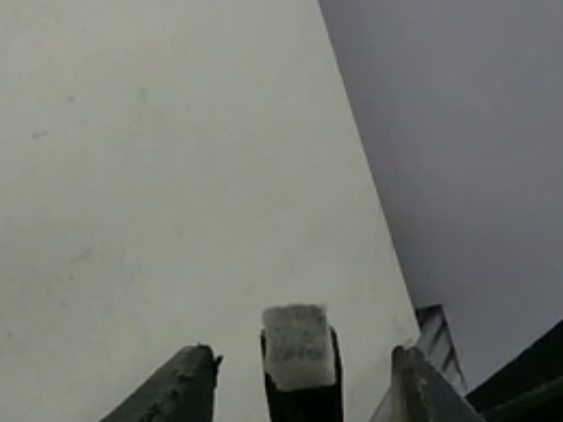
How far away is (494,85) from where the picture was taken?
0.747m

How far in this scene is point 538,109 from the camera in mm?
738

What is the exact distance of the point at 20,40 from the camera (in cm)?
39.8

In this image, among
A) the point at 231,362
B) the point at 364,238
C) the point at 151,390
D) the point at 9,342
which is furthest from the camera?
the point at 364,238

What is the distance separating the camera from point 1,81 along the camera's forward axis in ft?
1.250

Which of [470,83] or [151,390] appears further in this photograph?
[470,83]

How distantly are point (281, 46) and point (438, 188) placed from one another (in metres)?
0.230

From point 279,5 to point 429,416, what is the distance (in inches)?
23.11

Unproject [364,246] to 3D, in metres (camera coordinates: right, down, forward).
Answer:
(0.070, 0.030, 0.709)

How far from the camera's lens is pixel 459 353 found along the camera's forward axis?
2.744 feet

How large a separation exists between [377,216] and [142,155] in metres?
0.339

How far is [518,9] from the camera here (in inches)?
28.38

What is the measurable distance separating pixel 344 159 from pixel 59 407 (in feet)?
1.308

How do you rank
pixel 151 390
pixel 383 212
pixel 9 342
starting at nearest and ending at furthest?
pixel 151 390
pixel 9 342
pixel 383 212

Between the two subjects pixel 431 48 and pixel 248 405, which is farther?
pixel 431 48

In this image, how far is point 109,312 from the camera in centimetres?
41.0

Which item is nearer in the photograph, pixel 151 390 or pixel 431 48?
pixel 151 390

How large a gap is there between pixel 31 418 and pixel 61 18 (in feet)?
0.635

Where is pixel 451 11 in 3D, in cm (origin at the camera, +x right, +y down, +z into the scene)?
(15.1, -17.7, 74.4)

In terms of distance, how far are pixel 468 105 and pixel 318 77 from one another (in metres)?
0.150

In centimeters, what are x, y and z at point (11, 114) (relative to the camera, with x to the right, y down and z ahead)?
(-11.7, -4.2, 38.3)

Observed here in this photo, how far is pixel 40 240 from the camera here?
381 millimetres

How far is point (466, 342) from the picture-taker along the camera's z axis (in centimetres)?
83.0
